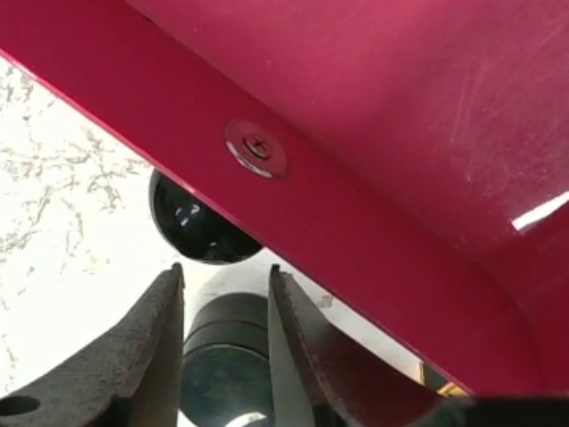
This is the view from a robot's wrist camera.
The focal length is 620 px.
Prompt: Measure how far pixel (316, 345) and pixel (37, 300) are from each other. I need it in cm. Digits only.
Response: 19.1

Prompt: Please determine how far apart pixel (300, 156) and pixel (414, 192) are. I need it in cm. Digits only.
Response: 3.1

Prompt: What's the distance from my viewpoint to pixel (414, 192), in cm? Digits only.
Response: 15.5

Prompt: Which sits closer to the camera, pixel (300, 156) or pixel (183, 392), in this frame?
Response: pixel (300, 156)

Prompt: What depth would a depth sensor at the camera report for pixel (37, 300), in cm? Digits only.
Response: 25.5

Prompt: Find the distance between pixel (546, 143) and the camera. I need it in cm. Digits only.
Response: 14.3

